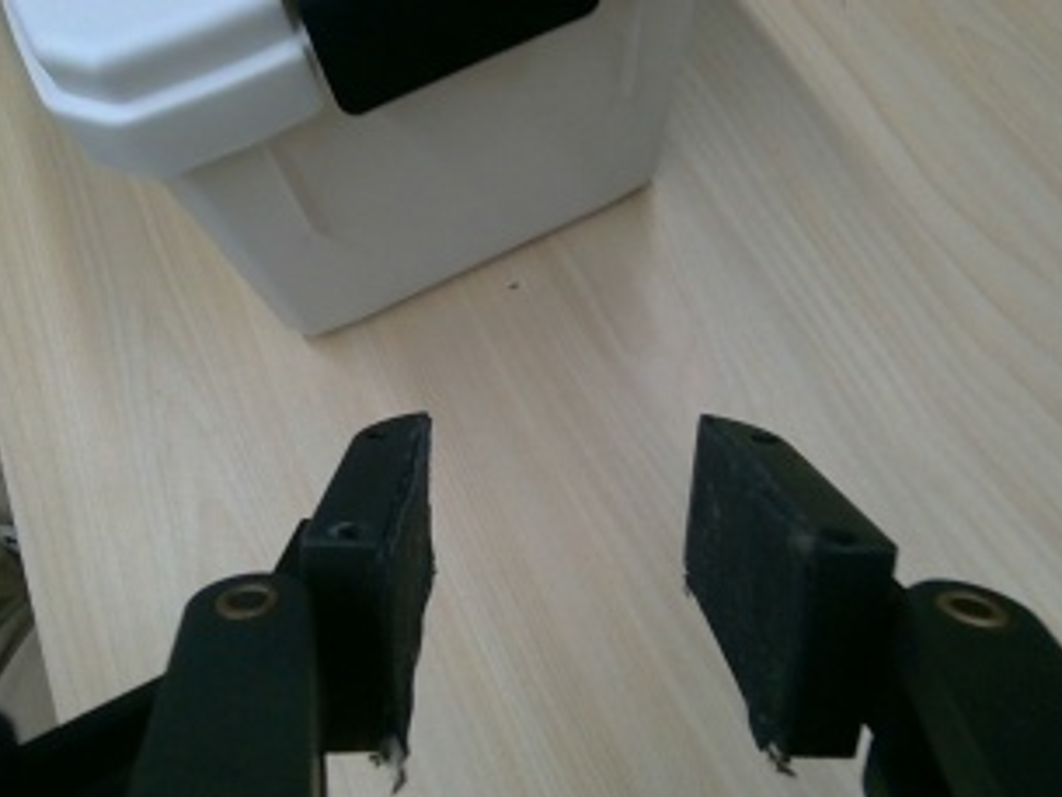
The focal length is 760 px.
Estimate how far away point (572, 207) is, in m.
0.283
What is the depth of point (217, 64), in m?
0.159
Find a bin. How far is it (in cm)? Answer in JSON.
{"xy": [377, 137], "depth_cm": 20.3}
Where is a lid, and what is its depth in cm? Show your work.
Pixel: (175, 81)
Opposite edges: (40, 88), (318, 88)
Apparent size = 318 - 40 = 278 px
True size: about 6.0 cm
Distance from the camera = focal length * true size / apparent size = 760 * 6.0 / 278 = 16.4 cm
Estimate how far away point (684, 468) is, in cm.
26.1
